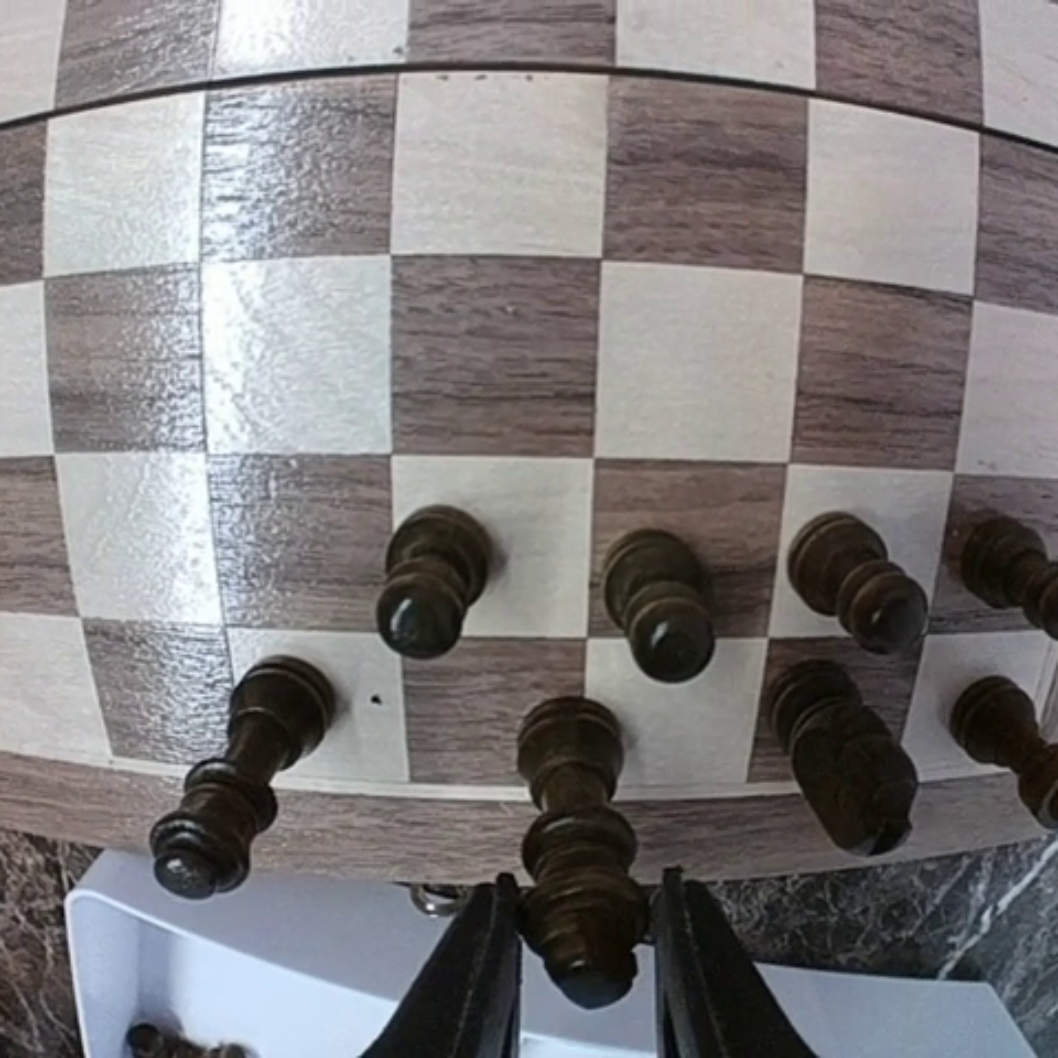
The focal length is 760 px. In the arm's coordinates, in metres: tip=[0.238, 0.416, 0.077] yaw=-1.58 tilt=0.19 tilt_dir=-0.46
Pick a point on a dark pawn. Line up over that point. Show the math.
Dark pawn: pixel (653, 574)
Where the gripper would land: (572, 770)
Offset right in the picture: about 0.011 m
Offset up in the picture: about 0.040 m
Picture right, in the arm's axes = (cos(yaw), sin(yaw)) = (cos(-1.58), sin(-1.58)) = (-0.009, -1.000)
Picture up, in the arm's axes = (-sin(yaw), cos(yaw)) = (1.000, -0.009)
Move = offset right * picture right + offset up * picture up = 0.011 * (-0.009, -1.000) + 0.040 * (1.000, -0.009) = (0.040, -0.011) m
New position = tip + move = (0.238, 0.416) + (0.040, -0.011) = (0.278, 0.405) m
Length of the move = sqrt(0.040^2 + (-0.011)^2) = 0.041 m
Already lined up (within 0.02 m)? 0.041 >= 0.02, so no
